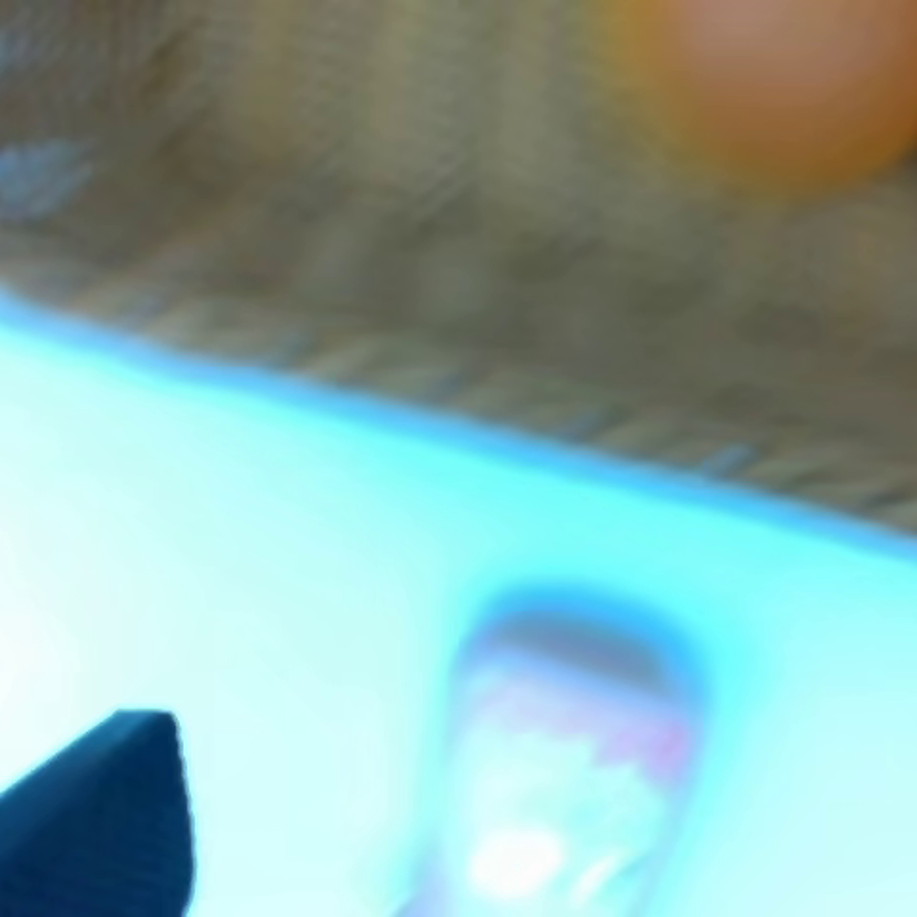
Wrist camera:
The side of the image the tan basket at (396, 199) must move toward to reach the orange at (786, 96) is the right.
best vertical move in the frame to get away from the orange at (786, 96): down
